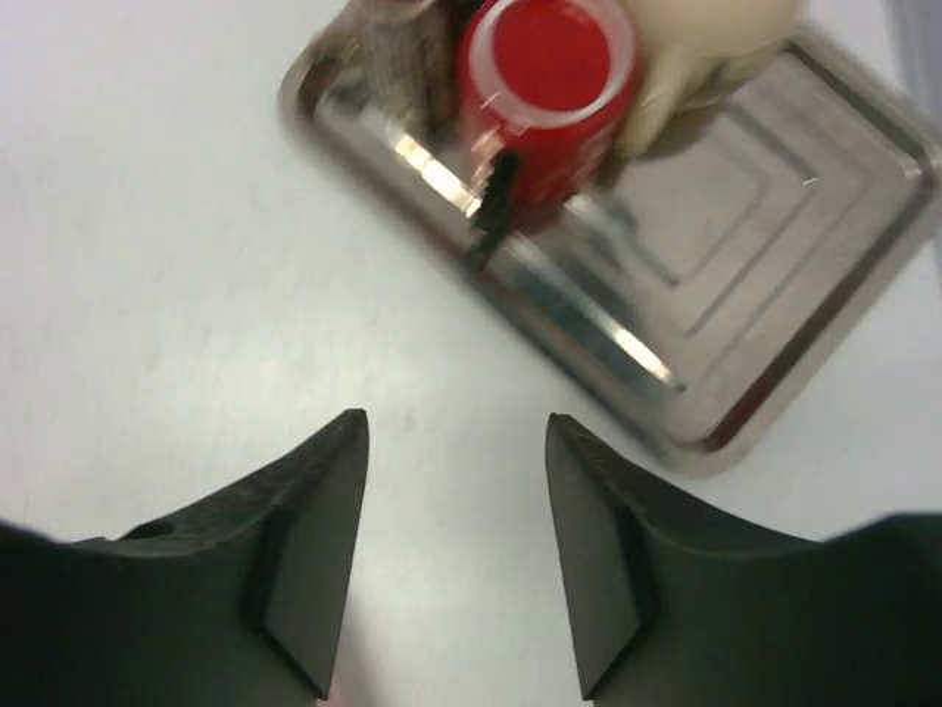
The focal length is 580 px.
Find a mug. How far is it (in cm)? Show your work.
Position in the image: (548, 67)
Endpoints: (459, 105), (629, 105)
Apparent span = 629 − 459 = 170 px
Physical span ≈ 8.1 cm
Distance = focal length × physical span ÷ apparent span = 580 × 8.1 ÷ 170 = 27.6 cm
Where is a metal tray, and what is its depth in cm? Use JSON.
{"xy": [695, 286], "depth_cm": 34.2}
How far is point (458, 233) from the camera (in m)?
0.34
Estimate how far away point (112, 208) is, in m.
0.35
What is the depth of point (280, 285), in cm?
34.4
